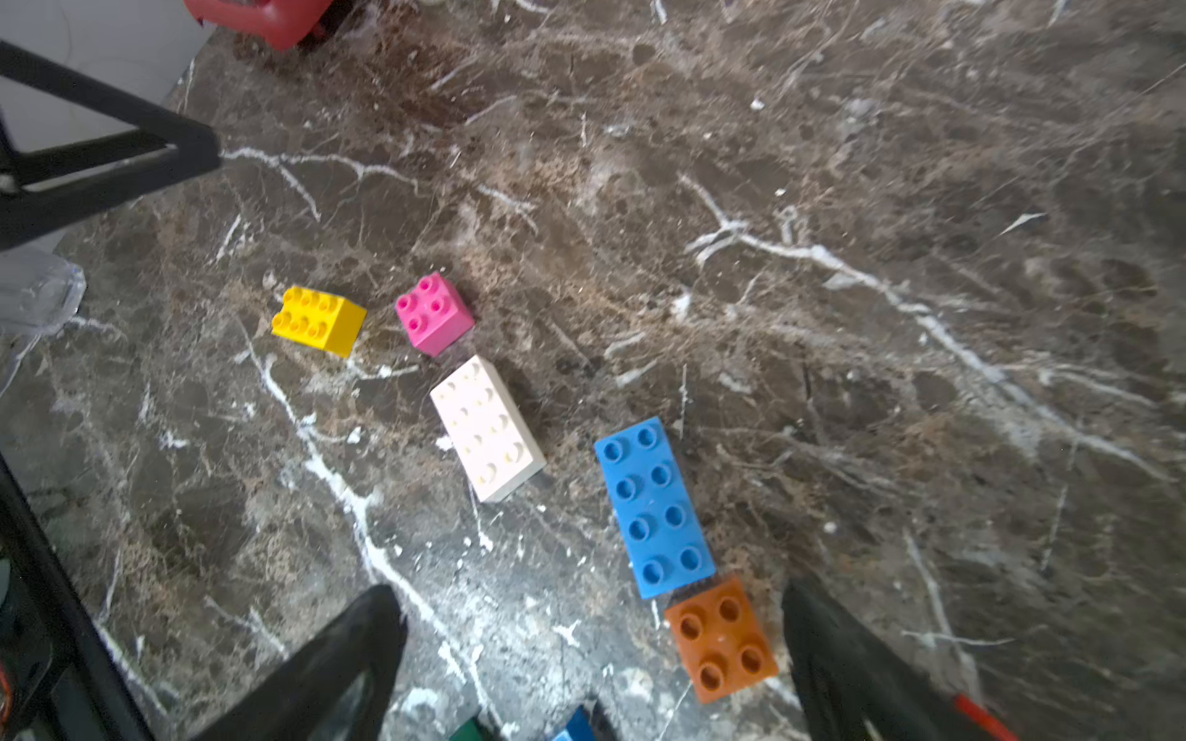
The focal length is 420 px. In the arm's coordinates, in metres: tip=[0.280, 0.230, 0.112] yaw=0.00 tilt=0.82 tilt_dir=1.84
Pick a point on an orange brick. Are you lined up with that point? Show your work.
Orange brick: pixel (720, 640)
Going straight down, the gripper lands at: (646, 569)
Offset right in the image ≈ 0.027 m
Offset up in the image ≈ -0.022 m
Image right, in the arm's axes = (cos(yaw), sin(yaw)) = (cos(0.00), sin(0.00)) = (1.000, 0.000)
Image up, in the arm's axes = (-sin(yaw), cos(yaw)) = (0.000, 1.000)
Move = offset right * image right + offset up * image up = 0.027 * (1.000, 0.000) + (-0.022) * (0.000, 1.000) = (0.027, -0.022) m
Target = tip + move = (0.280, 0.230) + (0.027, -0.022) = (0.307, 0.208) m
Length of the move = sqrt(0.027^2 + (-0.022)^2) = 0.035 m
Lined up (within 0.02 m)? 0.035 >= 0.02, so no
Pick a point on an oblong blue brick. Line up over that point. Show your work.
Oblong blue brick: pixel (653, 507)
Going straight down, the gripper lands at: (646, 569)
Offset right in the image ≈ 0.004 m
Offset up in the image ≈ 0.022 m
Image right, in the arm's axes = (cos(yaw), sin(yaw)) = (cos(0.00), sin(0.00)) = (1.000, 0.000)
Image up, in the arm's axes = (-sin(yaw), cos(yaw)) = (0.000, 1.000)
Move = offset right * image right + offset up * image up = 0.004 * (1.000, 0.000) + 0.022 * (0.000, 1.000) = (0.004, 0.022) m
Target = tip + move = (0.280, 0.230) + (0.004, 0.022) = (0.284, 0.252) m
Length of the move = sqrt(0.004^2 + 0.022^2) = 0.022 m
Already lined up (within 0.02 m)? 0.022 >= 0.02, so no
